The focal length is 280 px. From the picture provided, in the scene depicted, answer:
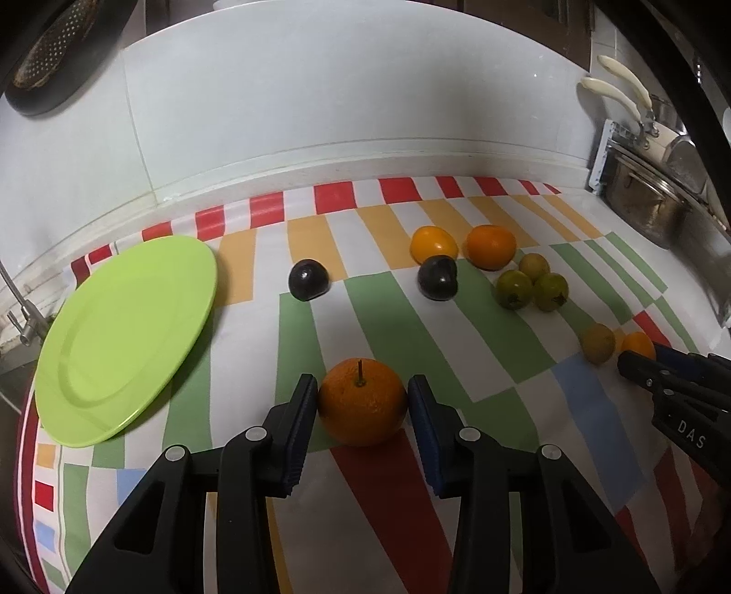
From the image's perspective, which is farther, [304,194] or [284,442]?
[304,194]

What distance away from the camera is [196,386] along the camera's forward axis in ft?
0.471

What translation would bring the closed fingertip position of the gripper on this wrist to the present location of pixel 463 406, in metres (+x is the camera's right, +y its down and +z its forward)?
(0.053, 0.016, 0.004)

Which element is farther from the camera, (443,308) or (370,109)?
(370,109)

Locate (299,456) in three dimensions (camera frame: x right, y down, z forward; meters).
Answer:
(-0.019, 0.045, 0.077)

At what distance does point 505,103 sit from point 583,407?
0.377 metres

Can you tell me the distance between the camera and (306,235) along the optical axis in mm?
248

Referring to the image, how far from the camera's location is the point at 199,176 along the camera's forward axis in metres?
0.245

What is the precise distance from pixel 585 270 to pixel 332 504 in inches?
11.52

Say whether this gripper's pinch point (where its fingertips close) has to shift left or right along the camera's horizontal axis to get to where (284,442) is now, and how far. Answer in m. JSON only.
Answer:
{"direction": "left", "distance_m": 0.022}

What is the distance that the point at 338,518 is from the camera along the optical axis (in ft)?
0.323

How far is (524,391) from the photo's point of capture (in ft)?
0.450

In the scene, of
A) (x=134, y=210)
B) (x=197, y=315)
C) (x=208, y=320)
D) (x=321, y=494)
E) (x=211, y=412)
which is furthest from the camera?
(x=134, y=210)

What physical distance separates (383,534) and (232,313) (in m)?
0.165

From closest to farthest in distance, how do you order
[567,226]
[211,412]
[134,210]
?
[211,412], [134,210], [567,226]

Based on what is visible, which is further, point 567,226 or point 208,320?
point 567,226

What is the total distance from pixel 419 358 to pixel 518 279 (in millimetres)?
89

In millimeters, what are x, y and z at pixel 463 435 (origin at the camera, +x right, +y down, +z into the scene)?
(30, 37, 74)

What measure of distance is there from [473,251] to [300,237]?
0.150 meters

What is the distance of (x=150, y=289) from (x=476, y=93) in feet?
1.393

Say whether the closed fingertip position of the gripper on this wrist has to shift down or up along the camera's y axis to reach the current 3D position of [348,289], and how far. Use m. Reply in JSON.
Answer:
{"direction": "up", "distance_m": 0.050}

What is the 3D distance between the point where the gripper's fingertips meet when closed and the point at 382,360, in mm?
29

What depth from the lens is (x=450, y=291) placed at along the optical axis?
0.582 feet

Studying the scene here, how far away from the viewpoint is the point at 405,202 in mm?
293

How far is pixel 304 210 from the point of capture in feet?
0.908

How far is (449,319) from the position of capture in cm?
17.7

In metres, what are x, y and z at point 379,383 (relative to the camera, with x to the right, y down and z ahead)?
(0.007, 0.029, 0.108)
